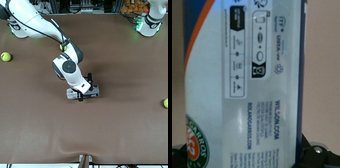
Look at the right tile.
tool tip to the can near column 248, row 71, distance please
about 10.2 cm
